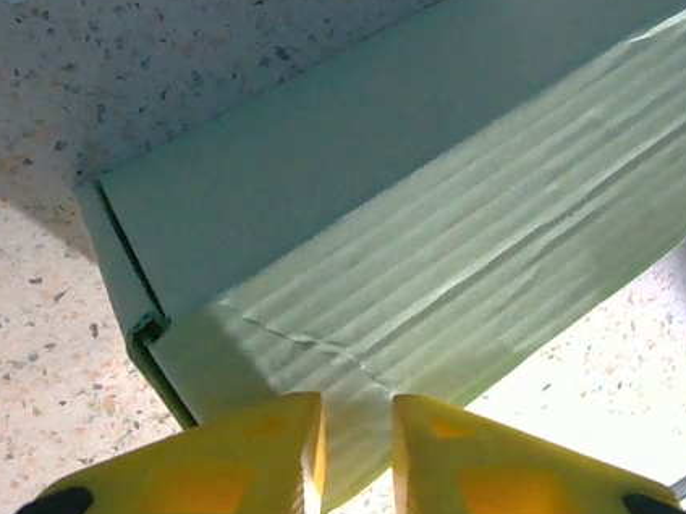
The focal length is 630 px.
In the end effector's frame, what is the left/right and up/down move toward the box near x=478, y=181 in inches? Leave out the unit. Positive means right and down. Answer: +1, -1
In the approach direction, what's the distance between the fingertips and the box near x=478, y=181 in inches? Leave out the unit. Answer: 1
